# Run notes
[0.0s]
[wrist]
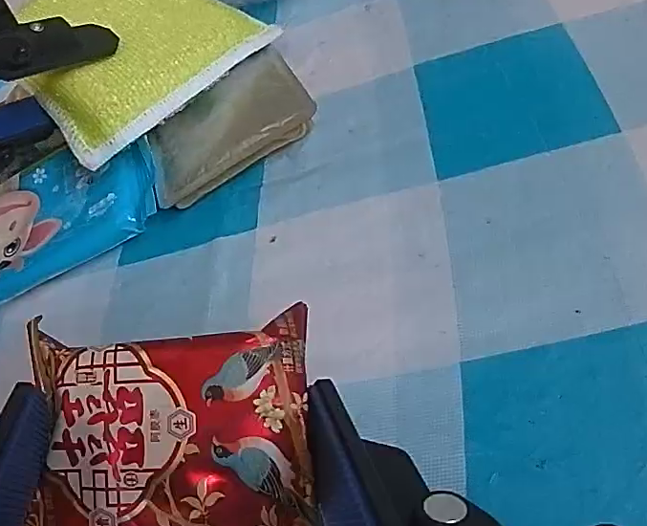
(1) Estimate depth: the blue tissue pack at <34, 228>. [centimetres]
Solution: It's 21.1 cm away.
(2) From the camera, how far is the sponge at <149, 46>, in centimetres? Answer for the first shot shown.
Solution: About 20.6 cm.
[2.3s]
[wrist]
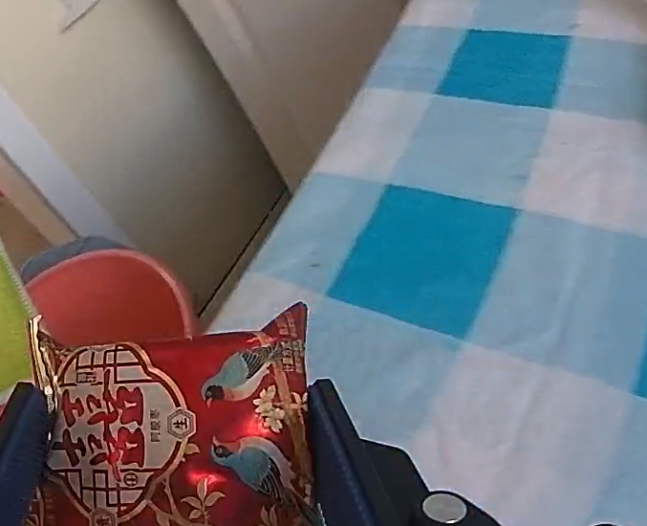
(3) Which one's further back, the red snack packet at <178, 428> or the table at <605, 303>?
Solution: The table is further.
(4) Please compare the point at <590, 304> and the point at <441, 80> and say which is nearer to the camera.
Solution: The point at <590, 304> sits closer.
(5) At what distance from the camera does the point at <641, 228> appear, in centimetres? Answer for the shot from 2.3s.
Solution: Approximately 18.3 cm.
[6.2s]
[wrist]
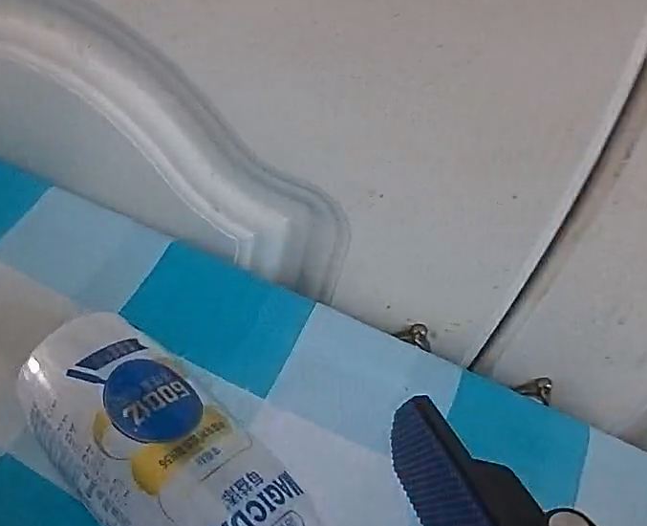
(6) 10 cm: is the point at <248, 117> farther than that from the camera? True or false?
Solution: true
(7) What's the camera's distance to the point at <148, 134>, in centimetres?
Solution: It's roughly 19.1 cm from the lens.
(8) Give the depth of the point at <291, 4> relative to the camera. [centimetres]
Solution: About 14.3 cm.
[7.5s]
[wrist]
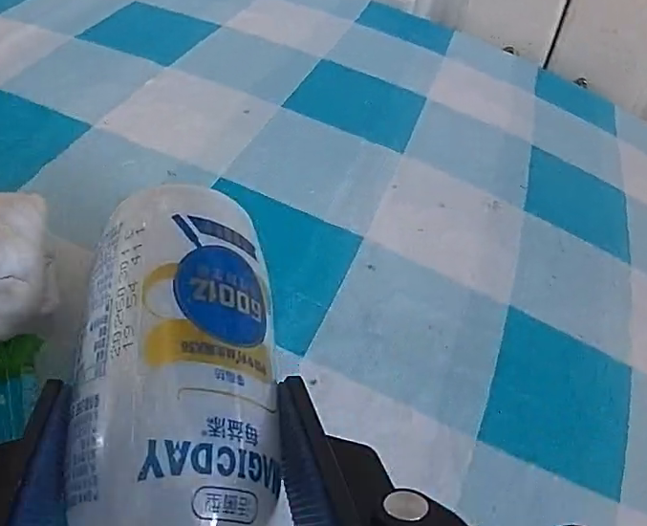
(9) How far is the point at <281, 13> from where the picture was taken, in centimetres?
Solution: It's about 30.8 cm away.
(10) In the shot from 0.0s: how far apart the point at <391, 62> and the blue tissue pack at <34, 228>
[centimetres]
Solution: About 15.0 cm, straight-line.
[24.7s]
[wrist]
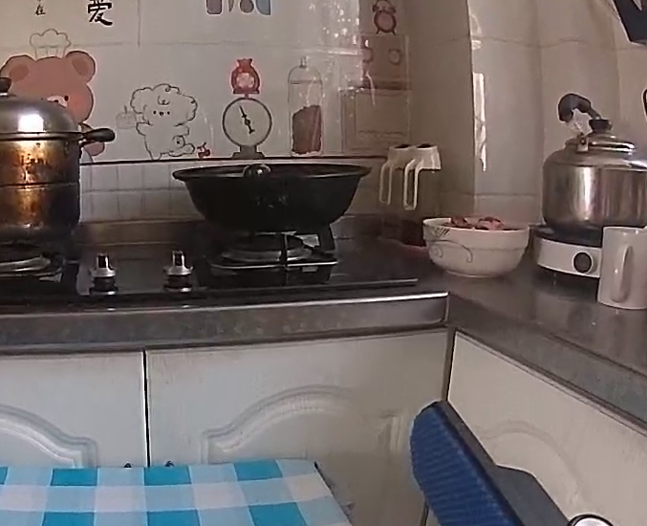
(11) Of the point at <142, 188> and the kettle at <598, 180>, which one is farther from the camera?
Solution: The point at <142, 188> is more distant.
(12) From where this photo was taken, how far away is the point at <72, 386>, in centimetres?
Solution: It's roughly 63.8 cm from the lens.
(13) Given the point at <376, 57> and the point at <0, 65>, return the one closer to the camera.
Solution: Looks like the point at <0, 65>.
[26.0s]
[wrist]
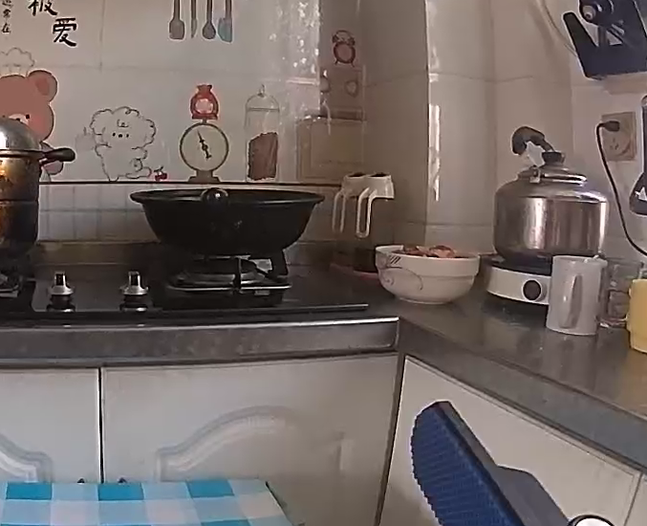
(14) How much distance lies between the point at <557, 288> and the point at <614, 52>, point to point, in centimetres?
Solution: Looks like 48.3 cm.
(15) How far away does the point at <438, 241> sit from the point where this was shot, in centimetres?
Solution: About 113.4 cm from the camera.
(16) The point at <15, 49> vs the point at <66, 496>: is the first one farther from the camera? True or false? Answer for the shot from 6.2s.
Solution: true
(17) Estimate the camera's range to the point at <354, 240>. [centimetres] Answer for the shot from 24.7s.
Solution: The depth is 116.3 cm.
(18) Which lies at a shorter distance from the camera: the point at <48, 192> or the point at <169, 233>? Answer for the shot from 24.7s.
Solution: The point at <48, 192> is in front.
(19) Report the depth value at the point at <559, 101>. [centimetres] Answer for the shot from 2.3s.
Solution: It's about 23.0 cm away.
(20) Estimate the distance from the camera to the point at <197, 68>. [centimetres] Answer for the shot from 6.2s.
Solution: The point at <197, 68> sits about 16.6 cm away.
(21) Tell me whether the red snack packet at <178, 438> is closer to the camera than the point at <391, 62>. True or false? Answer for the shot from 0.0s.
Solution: true
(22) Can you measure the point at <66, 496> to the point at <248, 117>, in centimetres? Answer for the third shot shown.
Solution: They're about 12.1 cm apart.
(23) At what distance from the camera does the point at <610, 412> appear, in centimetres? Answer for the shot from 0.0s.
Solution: Roughly 10.9 cm from the viewpoint.
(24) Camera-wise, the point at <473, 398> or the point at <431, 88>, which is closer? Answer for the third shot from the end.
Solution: That's the point at <473, 398>.
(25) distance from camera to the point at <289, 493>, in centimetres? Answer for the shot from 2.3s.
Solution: I'd estimate 10.8 cm.
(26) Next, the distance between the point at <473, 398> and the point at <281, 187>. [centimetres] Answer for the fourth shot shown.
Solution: Roughly 9.8 cm in a straight line.
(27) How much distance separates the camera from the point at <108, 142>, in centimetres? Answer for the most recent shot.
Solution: The depth is 110.1 cm.
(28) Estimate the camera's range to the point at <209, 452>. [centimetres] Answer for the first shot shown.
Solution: Looks like 10.8 cm.
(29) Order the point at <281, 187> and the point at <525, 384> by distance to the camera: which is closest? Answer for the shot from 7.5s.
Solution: The point at <525, 384> is the nearer one.
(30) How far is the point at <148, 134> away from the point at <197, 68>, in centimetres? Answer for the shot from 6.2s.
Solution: Looks like 3.6 cm.
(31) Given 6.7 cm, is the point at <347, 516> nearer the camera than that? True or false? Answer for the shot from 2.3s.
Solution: false
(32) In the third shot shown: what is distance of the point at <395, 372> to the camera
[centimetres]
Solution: 19.0 cm, roughly.
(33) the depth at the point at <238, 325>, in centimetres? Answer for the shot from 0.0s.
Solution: It's roughly 16.0 cm from the lens.
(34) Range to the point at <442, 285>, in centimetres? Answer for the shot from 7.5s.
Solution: Approximately 19.4 cm.
